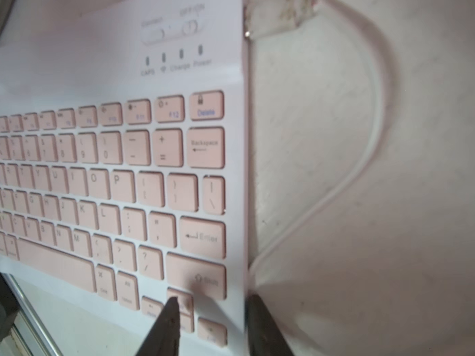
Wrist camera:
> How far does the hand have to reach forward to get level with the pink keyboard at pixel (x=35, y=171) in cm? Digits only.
6.7
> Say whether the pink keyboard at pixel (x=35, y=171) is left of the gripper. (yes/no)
yes
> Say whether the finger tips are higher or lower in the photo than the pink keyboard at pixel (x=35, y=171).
lower
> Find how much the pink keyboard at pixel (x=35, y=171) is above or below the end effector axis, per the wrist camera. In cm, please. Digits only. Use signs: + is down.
-2.7
